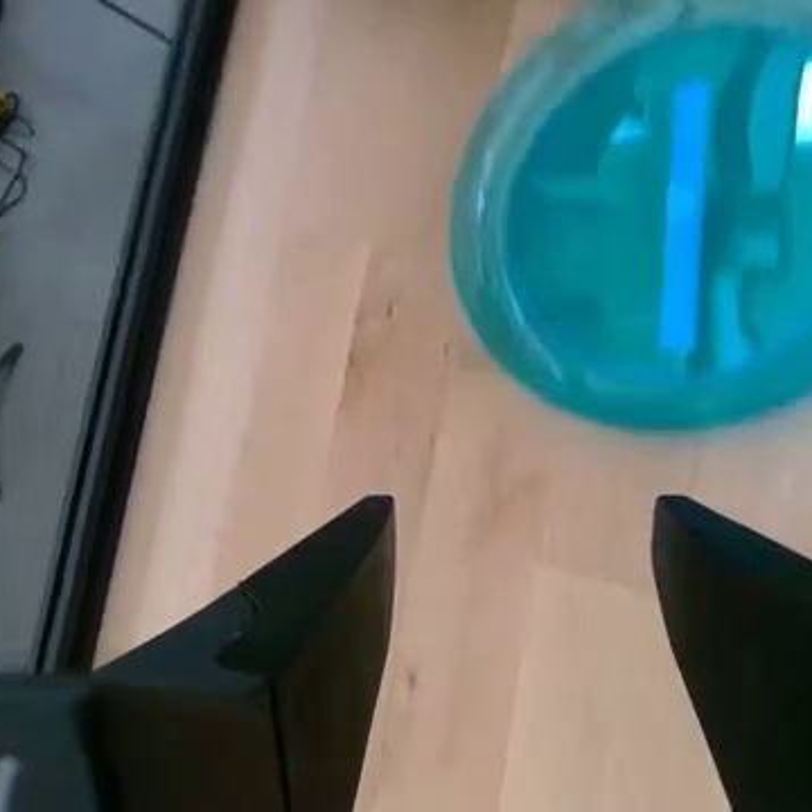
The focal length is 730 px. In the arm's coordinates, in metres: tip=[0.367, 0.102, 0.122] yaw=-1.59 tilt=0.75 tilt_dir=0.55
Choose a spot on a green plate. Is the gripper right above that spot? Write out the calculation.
Green plate: pixel (711, 179)
Where the gripper would land: (684, 575)
Offset right in the image ≈ 0.021 m
Offset up in the image ≈ 0.125 m
Image right, in the arm's axes = (cos(yaw), sin(yaw)) = (cos(-1.59), sin(-1.59)) = (-0.019, -1.000)
Image up, in the arm's axes = (-sin(yaw), cos(yaw)) = (1.000, -0.019)
Move = offset right × image right + offset up × image up = 0.021 × (-0.019, -1.000) + 0.125 × (1.000, -0.019) = (0.125, -0.023) m
New position = tip + move = (0.367, 0.102) + (0.125, -0.023) = (0.492, 0.079) m
Length of the move = √(0.125² + (-0.023)²) = 0.127 m
Lined up (within 0.02 m)? 0.127 ≥ 0.02, so no
